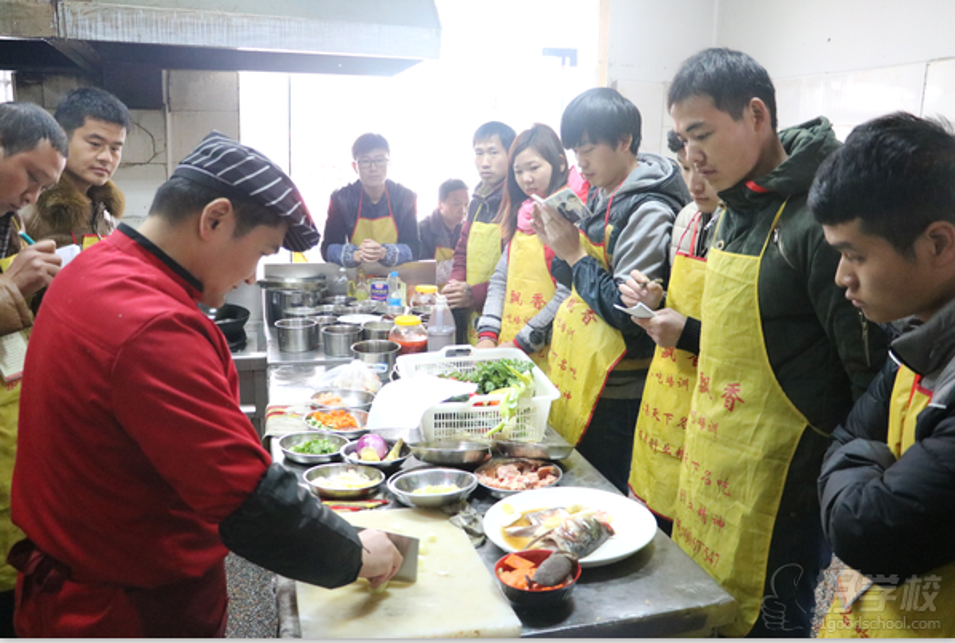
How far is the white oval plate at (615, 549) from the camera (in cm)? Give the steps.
Opposite edges: (490, 508), (651, 540)
Actual span ≈ 37.4 cm
Span in pixels = √((651 − 490)² + (540 − 508)²) = 164 px
Focal length ≈ 690 px
Distance = focal length × actual span ÷ span in pixels = 690 × 37.4 ÷ 164 = 157.4 cm
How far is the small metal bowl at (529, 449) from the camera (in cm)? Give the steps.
Opposite edges: (493, 448), (572, 451)
Actual span ≈ 21.8 cm
Span in pixels = √((572 − 493)² + (451 − 448)²) = 79 px
Distance = focal length × actual span ÷ span in pixels = 690 × 21.8 ÷ 79 = 190.4 cm
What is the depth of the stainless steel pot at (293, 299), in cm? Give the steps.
Opposite edges: (264, 299), (320, 299)
Actual span ≈ 31.5 cm
Span in pixels = 320 − 264 = 56 px
Distance = focal length × actual span ÷ span in pixels = 690 × 31.5 ÷ 56 = 388.1 cm
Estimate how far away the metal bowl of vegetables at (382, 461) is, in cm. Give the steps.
Opposite edges: (344, 445), (408, 458)
Actual span ≈ 17.7 cm
Span in pixels = √((408 − 344)² + (458 − 445)²) = 65 px
Distance = focal length × actual span ÷ span in pixels = 690 × 17.7 ÷ 65 = 187.9 cm
